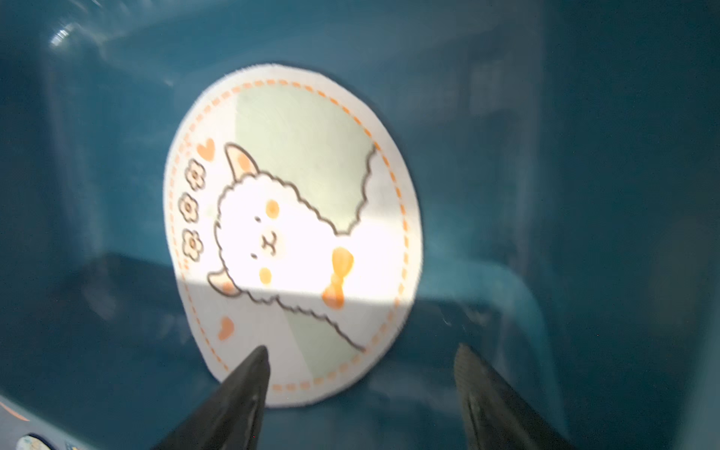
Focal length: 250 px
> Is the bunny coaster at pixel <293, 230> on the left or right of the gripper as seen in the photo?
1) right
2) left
2
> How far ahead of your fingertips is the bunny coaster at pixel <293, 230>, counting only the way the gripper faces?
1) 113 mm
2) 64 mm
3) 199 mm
2
